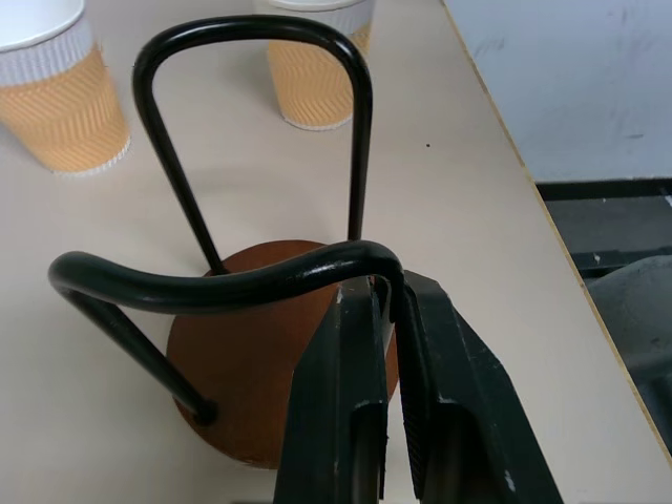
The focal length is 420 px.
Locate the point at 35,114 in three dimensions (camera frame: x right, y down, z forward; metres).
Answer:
(-0.162, -0.075, 0.220)

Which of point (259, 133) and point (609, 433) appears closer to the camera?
point (609, 433)

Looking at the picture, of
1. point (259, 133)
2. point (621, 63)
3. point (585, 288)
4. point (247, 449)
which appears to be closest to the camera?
point (247, 449)

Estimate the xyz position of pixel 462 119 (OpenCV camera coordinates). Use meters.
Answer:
(0.089, -0.095, 0.290)

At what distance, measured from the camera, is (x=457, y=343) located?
6.9 cm

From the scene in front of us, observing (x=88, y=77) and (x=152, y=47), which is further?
(x=88, y=77)

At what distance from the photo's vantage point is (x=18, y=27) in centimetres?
19.3

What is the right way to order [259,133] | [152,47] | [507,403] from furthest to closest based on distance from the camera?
[259,133], [152,47], [507,403]

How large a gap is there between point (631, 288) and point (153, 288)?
0.38 metres

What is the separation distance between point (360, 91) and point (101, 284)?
0.09 metres

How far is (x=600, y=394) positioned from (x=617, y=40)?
84.7cm

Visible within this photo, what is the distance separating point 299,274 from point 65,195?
0.794ft

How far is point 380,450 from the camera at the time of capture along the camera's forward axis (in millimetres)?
63

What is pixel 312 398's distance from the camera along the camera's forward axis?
63mm

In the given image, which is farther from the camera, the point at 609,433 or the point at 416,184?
the point at 416,184

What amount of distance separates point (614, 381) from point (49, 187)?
0.33 meters

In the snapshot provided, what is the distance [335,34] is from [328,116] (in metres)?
0.17

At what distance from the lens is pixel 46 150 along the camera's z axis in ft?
0.79

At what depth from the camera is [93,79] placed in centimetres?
22.6

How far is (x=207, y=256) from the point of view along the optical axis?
0.19 meters

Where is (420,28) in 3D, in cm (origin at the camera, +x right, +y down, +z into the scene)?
(7.3, -19.5, 35.6)

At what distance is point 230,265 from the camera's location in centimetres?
21.1

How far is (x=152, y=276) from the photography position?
71mm
